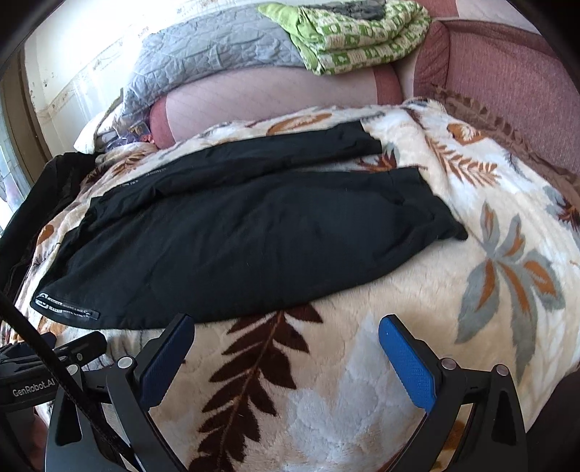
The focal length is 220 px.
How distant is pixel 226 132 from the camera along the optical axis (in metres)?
0.45

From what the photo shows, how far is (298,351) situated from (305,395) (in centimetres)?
2.5

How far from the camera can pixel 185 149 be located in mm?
427

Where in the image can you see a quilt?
[218,53]

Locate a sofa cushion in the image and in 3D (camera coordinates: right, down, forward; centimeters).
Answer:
(275, 94), at (-3.0, -42.0, 49.7)

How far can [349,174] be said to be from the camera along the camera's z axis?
217 mm

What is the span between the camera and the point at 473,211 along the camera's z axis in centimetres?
15.5

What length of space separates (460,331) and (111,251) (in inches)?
12.54

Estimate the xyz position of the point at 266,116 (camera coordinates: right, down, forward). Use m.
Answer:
(-0.054, -0.370, 0.535)

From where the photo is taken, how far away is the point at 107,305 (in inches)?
5.74

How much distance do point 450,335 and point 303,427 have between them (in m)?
0.09

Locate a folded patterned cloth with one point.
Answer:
[355,39]

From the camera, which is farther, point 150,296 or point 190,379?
point 150,296

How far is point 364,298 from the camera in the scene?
128 millimetres

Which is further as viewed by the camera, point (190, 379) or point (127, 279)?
point (127, 279)

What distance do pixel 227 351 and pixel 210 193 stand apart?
18.4 cm

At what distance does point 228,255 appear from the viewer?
0.551 ft

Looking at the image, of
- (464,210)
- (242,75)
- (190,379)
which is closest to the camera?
(190,379)

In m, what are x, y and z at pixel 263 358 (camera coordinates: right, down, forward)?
(-0.013, 0.059, 0.112)

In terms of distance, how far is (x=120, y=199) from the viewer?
0.26 meters
